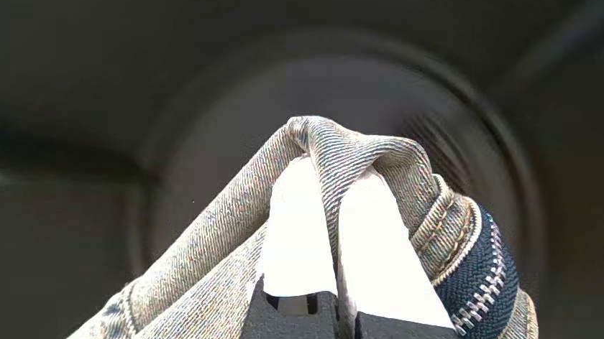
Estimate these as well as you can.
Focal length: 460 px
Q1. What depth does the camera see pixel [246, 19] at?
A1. Approximately 0.708 m

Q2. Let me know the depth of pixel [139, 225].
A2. Approximately 0.807 m

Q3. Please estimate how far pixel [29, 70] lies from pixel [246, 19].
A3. Approximately 0.307 m

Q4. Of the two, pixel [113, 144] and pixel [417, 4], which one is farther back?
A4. Pixel [113, 144]

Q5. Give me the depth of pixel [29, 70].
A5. Approximately 0.610 m

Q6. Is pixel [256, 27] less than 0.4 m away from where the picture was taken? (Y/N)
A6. N

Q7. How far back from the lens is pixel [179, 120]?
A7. Approximately 0.799 m

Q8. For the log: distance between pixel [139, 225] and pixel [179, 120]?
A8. Approximately 0.196 m

